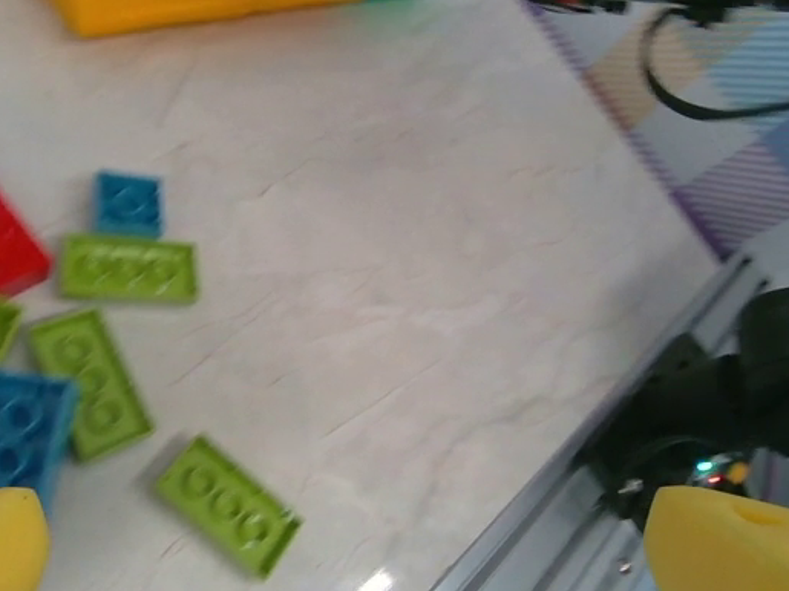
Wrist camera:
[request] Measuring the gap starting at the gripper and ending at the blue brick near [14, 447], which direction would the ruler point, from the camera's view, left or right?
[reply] Left
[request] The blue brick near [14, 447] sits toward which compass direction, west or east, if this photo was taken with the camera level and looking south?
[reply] East
